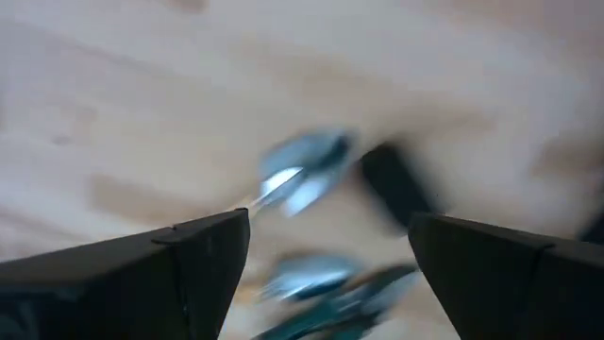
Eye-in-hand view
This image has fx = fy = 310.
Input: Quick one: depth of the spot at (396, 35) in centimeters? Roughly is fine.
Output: 19
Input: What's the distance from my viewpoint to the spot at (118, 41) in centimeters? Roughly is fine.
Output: 21
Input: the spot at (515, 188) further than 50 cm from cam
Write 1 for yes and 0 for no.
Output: 0
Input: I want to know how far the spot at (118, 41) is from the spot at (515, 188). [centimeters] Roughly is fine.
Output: 29
